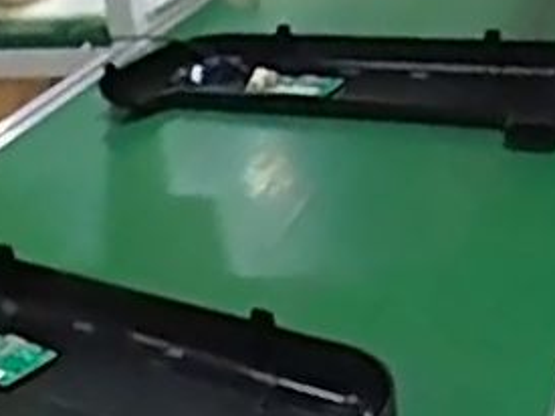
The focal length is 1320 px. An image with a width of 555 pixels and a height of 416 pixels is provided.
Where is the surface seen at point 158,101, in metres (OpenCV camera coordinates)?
(-0.125, -0.111, 1.387)

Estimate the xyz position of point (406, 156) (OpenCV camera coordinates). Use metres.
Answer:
(0.122, -0.049, 1.258)

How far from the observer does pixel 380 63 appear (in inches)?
55.84

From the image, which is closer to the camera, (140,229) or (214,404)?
(214,404)

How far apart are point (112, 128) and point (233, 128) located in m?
0.129

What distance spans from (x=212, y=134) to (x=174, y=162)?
0.059m

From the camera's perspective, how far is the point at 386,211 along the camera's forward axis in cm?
123.8

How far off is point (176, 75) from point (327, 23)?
1.128 metres

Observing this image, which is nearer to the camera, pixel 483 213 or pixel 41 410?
pixel 41 410

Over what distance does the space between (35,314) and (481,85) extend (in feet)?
1.871

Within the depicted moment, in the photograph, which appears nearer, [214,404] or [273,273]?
[214,404]

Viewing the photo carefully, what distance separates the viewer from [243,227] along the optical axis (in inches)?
52.42

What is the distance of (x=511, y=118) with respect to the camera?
122.1 cm

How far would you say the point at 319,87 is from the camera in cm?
140.9

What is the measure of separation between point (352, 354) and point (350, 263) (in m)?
0.465

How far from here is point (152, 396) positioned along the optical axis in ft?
2.731

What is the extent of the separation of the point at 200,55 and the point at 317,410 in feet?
2.430

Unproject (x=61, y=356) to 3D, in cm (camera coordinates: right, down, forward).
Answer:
(-14.5, 10.0, 88.5)

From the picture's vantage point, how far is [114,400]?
2.731ft

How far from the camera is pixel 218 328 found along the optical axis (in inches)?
33.24

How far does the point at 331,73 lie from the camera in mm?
1427
